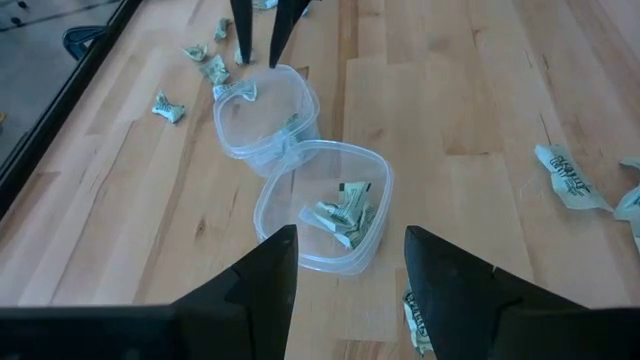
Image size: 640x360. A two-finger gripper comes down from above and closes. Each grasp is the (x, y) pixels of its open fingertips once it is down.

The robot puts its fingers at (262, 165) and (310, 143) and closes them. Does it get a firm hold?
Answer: No

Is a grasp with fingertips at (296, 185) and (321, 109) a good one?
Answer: Yes

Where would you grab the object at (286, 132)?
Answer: [[235, 170], [325, 119]]

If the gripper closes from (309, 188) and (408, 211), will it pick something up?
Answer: No

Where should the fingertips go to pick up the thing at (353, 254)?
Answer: [[327, 284], [357, 178]]

